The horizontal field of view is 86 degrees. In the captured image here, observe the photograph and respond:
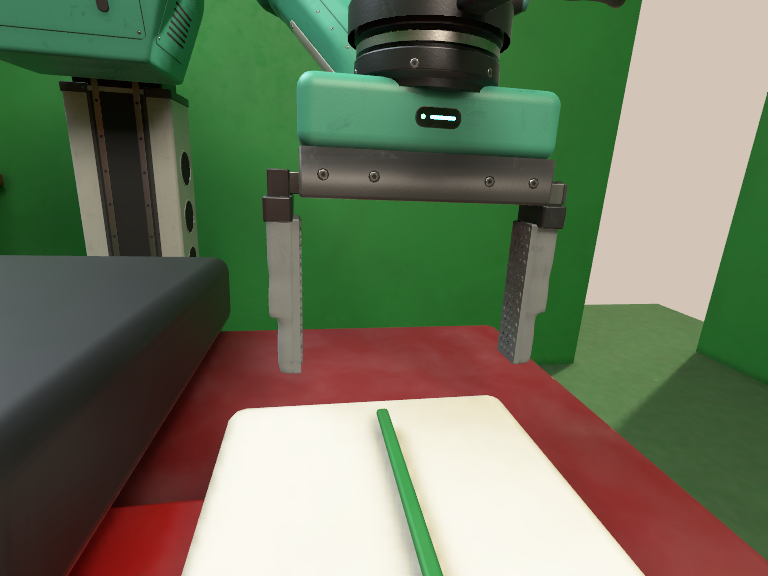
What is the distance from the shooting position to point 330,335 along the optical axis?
13.84 inches

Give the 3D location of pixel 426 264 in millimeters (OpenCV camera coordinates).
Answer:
(178, -98, 1723)

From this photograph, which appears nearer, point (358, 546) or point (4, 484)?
point (4, 484)

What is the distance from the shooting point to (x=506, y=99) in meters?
0.169

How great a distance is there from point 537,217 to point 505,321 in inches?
2.37

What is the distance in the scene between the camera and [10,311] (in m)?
0.185

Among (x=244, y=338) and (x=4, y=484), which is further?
(x=244, y=338)

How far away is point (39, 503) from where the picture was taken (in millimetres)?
105

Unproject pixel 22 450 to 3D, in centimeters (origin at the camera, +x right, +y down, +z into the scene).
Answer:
(-8.8, 4.0, 10.0)

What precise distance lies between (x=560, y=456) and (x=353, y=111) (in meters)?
0.194

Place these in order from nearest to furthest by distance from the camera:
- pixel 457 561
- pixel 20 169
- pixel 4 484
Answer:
pixel 4 484 < pixel 457 561 < pixel 20 169

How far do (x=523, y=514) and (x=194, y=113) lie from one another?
63.46 inches

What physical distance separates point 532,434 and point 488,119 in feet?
0.549

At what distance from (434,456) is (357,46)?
0.556 feet

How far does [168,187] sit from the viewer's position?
30.82 inches

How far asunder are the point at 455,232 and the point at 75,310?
62.89 inches

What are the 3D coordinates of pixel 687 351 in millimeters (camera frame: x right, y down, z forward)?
(1632, 341, 2214)

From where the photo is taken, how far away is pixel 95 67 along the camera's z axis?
0.615m

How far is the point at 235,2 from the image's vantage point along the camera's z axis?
1.351 meters

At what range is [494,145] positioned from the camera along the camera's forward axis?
17.3cm

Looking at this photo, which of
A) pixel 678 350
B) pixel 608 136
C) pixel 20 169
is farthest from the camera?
pixel 678 350

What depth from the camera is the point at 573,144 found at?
1.692 metres

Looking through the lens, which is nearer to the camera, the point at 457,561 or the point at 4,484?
the point at 4,484
